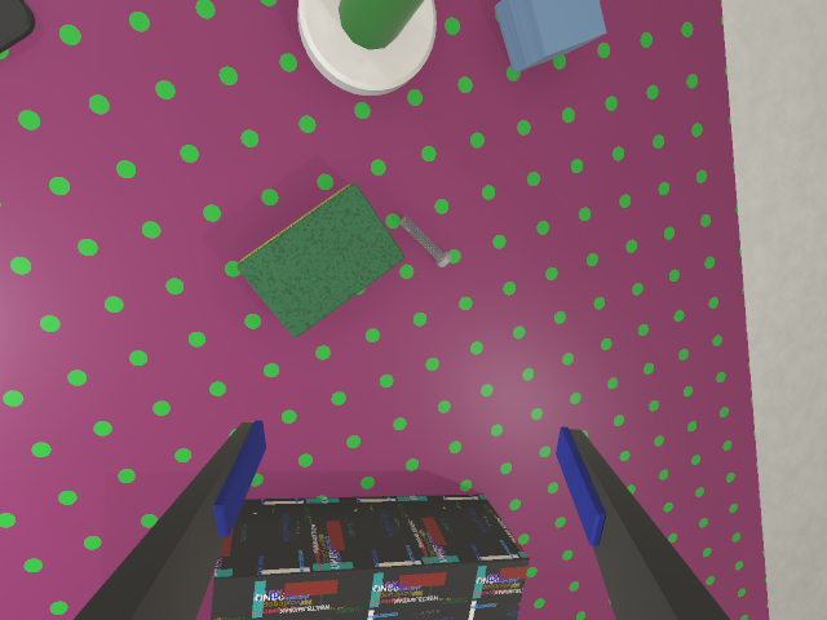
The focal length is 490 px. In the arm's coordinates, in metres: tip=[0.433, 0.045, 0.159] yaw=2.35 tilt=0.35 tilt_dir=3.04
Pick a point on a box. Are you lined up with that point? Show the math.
Box: at (370, 561)
Where the gripper would land: (328, 295)
Error right in the image ≈ 0.019 m
Error up in the image ≈ -0.175 m
Image right, in the arm's axes = (cos(yaw), sin(yaw)) = (cos(2.35), sin(2.35)) = (-0.703, 0.711)
Image up, in the arm's axes = (-sin(yaw), cos(yaw)) = (-0.711, -0.703)
Move = error right · image right + error up · image up = 0.019 · (-0.703, 0.711) + (-0.175) · (-0.711, -0.703) = (0.111, 0.137) m
Target = tip + move = (0.433, 0.045) + (0.111, 0.137) = (0.544, 0.182) m
Length of the move = √(0.111² + 0.137²) = 0.176 m
Lined up (within 0.02 m)? 0.176 ≥ 0.02, so no
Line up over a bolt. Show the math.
Bolt: at (425, 242)
Where the gripper would land: (328, 295)
Error right in the image ≈ 0.074 m
Error up in the image ≈ 0.034 m
Image right, in the arm's axes = (cos(yaw), sin(yaw)) = (cos(2.35), sin(2.35)) = (-0.703, 0.711)
Image up, in the arm's axes = (-sin(yaw), cos(yaw)) = (-0.711, -0.703)
Move = error right · image right + error up · image up = 0.074 · (-0.703, 0.711) + 0.034 · (-0.711, -0.703) = (-0.076, 0.029) m
Target = tip + move = (0.433, 0.045) + (-0.076, 0.029) = (0.357, 0.074) m
Length of the move = √((-0.076)² + 0.029²) = 0.081 m
Lined up before the move (within 0.02 m)? 0.081 ≥ 0.02, so no
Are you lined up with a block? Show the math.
Block: at (547, 29)
Where the gripper would land: (328, 295)
Error right in the image ≈ 0.142 m
Error up in the image ≈ 0.174 m
Image right, in the arm's axes = (cos(yaw), sin(yaw)) = (cos(2.35), sin(2.35)) = (-0.703, 0.711)
Image up, in the arm's axes = (-sin(yaw), cos(yaw)) = (-0.711, -0.703)
Move = error right · image right + error up · image up = 0.142 · (-0.703, 0.711) + 0.174 · (-0.711, -0.703) = (-0.224, -0.021) m
Target = tip + move = (0.433, 0.045) + (-0.224, -0.021) = (0.209, 0.024) m
Length of the move = √((-0.224)² + (-0.021)²) = 0.225 m
Lined up (within 0.02 m)? 0.225 ≥ 0.02, so no
